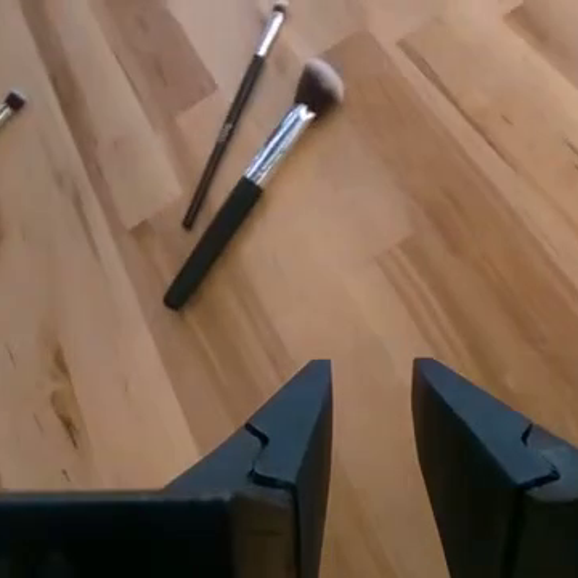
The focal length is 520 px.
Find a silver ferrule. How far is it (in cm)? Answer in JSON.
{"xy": [297, 118], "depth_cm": 25.2}
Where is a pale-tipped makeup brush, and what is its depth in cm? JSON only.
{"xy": [320, 87], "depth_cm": 25.4}
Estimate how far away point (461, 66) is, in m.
0.247
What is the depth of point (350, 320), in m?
0.217
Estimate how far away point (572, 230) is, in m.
0.207
